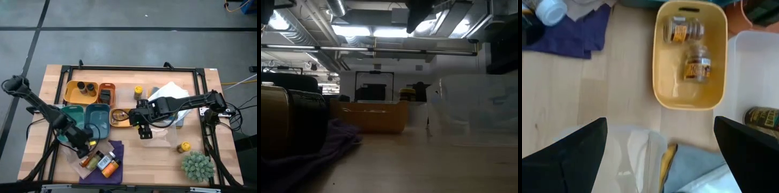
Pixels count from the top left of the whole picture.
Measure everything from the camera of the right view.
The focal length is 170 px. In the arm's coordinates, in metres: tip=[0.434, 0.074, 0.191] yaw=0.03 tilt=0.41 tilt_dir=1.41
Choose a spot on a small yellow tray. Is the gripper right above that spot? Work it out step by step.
Small yellow tray: pixel (660, 80)
Spot straight below the gripper: (640, 112)
Error right in the image: about 0.035 m
Error up in the image: about 0.055 m
Image right, in the arm's axes = (cos(yaw), sin(yaw)) = (cos(0.03), sin(0.03)) = (1.000, 0.030)
Image up, in the arm's axes = (-sin(yaw), cos(yaw)) = (-0.030, 1.000)
Move = error right * image right + error up * image up = 0.035 * (1.000, 0.030) + 0.055 * (-0.030, 1.000) = (0.033, 0.056) m
New position = tip + move = (0.434, 0.074) + (0.033, 0.056) = (0.467, 0.130) m
Length of the move = sqrt(0.033^2 + 0.056^2) = 0.065 m
Lined up (within 0.02 m)? 0.065 >= 0.02, so no
